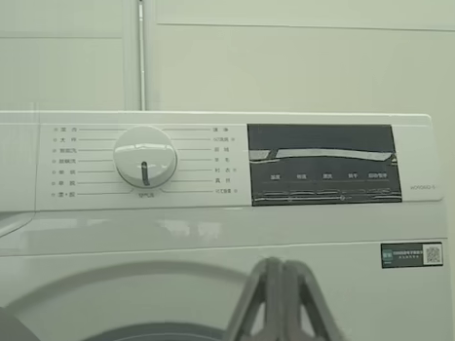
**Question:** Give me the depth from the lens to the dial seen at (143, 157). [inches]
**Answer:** 15.3 inches

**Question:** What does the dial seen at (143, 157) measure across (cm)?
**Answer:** 5.0 centimeters

